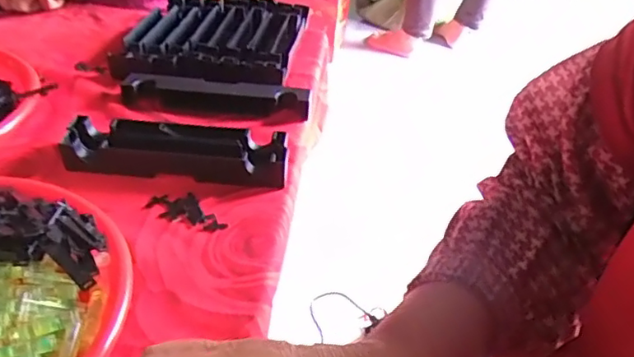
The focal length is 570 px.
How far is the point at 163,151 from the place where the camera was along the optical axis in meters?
0.49

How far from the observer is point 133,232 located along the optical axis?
1.479ft

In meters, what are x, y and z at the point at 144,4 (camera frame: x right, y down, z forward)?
(-0.255, -0.257, 0.844)

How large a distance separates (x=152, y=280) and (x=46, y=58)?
0.37 m

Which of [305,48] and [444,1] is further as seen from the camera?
[444,1]

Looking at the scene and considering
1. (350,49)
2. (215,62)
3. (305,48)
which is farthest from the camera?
(350,49)

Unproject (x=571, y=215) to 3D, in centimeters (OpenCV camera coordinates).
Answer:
(15.3, 2.3, 34.5)

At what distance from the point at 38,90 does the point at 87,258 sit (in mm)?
245

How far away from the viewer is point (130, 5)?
817mm

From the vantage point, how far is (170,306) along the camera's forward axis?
39.4 cm

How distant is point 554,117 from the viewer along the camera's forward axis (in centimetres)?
38.0

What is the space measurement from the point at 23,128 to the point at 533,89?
0.44 meters

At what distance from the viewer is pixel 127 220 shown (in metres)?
0.46

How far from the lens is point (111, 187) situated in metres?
0.49

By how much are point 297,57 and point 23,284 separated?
444 millimetres

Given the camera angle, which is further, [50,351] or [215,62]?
[215,62]

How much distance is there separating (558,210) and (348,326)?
60.4 cm

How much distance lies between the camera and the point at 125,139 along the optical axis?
1.649ft

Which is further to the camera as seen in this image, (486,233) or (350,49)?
(350,49)

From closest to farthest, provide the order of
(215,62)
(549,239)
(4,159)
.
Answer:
(549,239), (4,159), (215,62)

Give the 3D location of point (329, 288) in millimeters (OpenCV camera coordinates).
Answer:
(59, 505, 2624)

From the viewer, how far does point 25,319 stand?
356mm

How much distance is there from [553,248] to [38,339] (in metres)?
0.31
